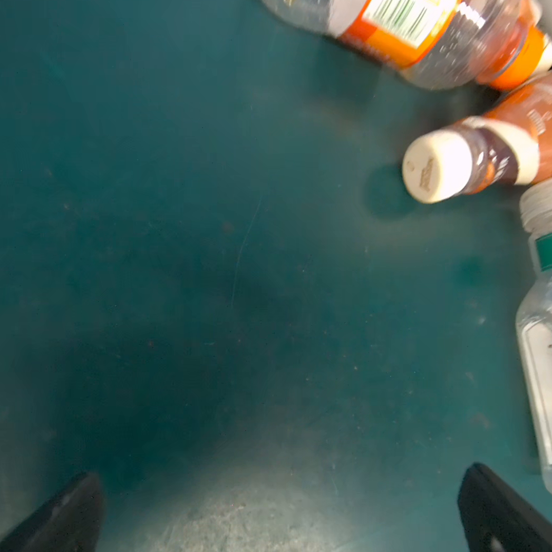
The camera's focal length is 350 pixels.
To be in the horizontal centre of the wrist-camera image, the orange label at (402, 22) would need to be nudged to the left.
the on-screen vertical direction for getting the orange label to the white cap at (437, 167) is down
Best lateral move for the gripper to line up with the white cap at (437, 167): right.
